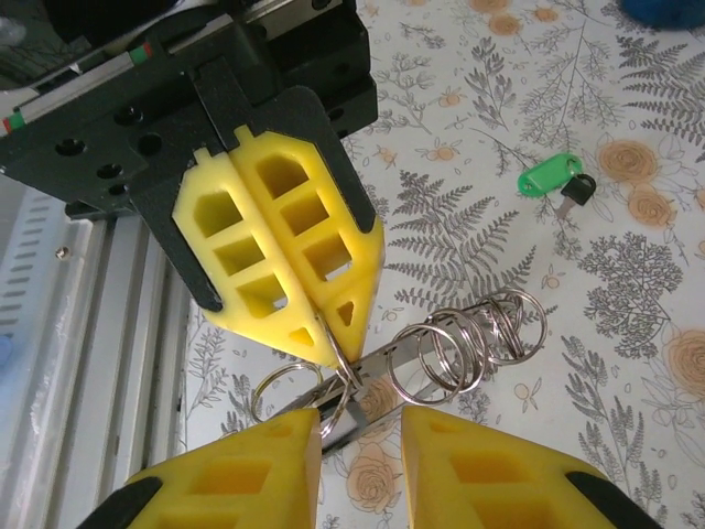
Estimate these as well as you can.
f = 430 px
Q1. If the camera turned toward the black-headed key at pixel (581, 186) and badly overshot, from which edge of the view would the black-headed key at pixel (581, 186) leave, right or left? Format: JSON
A1. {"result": "left"}

Q2. Turning the photo 90 degrees so its left edge becomes the bottom, would the green tag at pixel (552, 173) be below or above the gripper? Format: JSON
A2. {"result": "above"}

